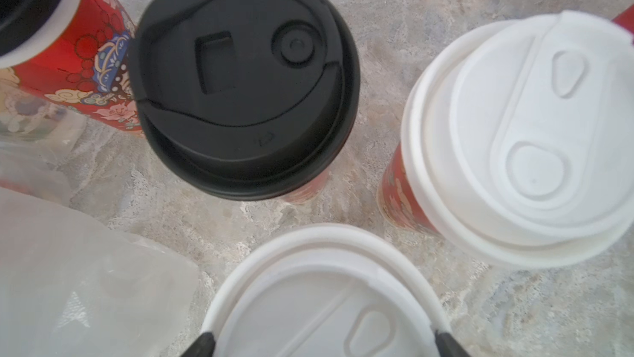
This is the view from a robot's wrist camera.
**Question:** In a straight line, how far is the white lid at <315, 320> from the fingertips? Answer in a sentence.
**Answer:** The distance from the fingertips to the white lid at <315, 320> is 0.6 in.

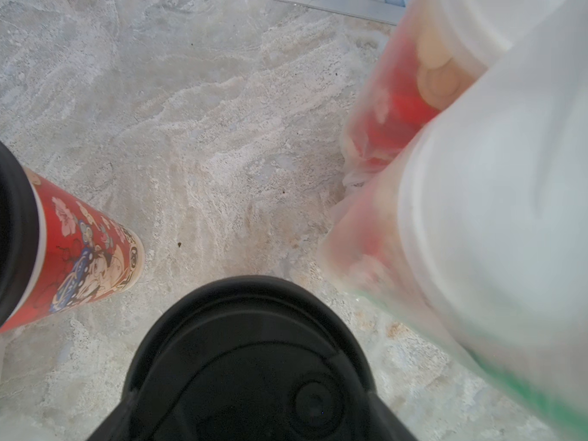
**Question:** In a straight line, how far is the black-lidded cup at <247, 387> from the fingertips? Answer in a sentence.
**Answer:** The distance from the fingertips to the black-lidded cup at <247, 387> is 0.6 in.

